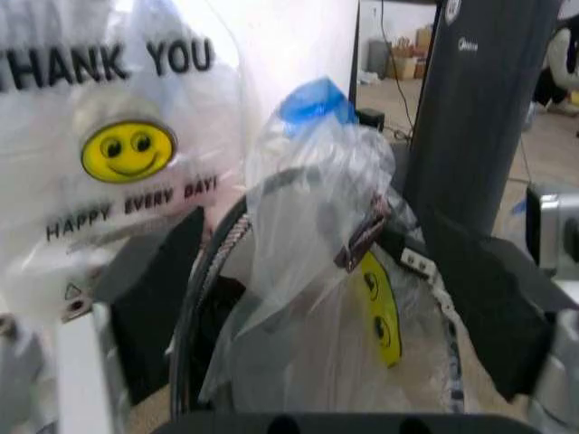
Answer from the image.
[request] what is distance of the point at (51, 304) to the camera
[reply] 14.4 in
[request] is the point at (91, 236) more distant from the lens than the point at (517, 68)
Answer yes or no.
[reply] No
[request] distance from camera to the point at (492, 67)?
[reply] 23.1 in
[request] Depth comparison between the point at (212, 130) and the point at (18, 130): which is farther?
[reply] The point at (212, 130)
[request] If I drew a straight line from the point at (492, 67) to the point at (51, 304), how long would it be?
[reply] 31.7 in
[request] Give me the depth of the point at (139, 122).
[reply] 14.9 in
